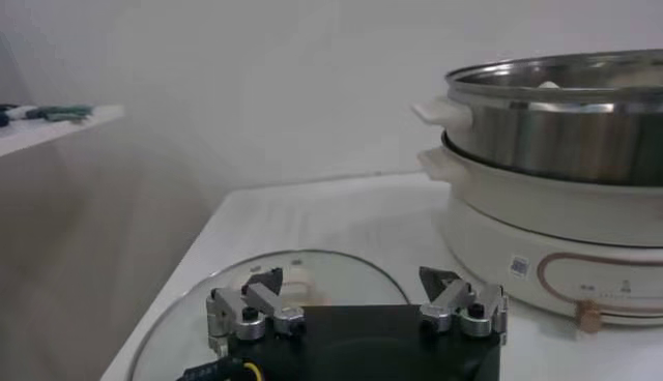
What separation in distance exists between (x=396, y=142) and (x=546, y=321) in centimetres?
43.9

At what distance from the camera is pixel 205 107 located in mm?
667

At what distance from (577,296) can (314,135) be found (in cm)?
51.0

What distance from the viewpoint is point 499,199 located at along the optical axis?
0.320m

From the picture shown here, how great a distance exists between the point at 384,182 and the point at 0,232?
86.0 centimetres

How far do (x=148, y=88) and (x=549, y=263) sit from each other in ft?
2.298

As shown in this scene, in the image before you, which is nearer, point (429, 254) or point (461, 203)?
point (461, 203)

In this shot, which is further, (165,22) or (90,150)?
(90,150)

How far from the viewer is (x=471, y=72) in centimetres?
43.2

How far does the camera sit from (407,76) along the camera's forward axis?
643 mm

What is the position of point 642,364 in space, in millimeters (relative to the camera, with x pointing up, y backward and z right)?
(-139, -280, 256)

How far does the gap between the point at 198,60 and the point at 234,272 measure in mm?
414

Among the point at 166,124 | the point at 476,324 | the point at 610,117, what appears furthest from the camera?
the point at 166,124

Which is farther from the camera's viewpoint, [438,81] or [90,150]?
[90,150]

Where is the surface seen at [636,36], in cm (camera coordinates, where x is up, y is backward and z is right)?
(28.5, -60.8, 54.6)

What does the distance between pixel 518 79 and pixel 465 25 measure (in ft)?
0.742

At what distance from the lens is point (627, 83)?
16.41 inches

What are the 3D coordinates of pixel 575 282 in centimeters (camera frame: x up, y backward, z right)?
(-7.5, -29.5, 21.2)

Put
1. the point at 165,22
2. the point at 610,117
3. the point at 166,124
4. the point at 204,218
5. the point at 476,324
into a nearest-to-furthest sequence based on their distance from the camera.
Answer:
the point at 476,324, the point at 610,117, the point at 165,22, the point at 166,124, the point at 204,218

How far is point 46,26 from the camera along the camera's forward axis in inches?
23.92

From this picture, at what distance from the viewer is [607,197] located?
0.261m

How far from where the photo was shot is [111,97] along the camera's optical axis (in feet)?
2.156

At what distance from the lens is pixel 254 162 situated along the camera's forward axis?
0.712 meters
